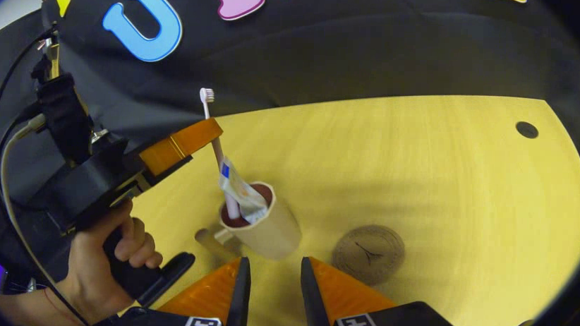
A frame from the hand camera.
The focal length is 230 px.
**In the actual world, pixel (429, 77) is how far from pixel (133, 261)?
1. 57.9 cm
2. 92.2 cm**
1. 57.9 cm

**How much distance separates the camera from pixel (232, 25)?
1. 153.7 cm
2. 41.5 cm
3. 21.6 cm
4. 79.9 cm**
2. 41.5 cm

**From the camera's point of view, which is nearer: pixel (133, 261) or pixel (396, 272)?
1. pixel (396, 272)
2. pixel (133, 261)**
2. pixel (133, 261)

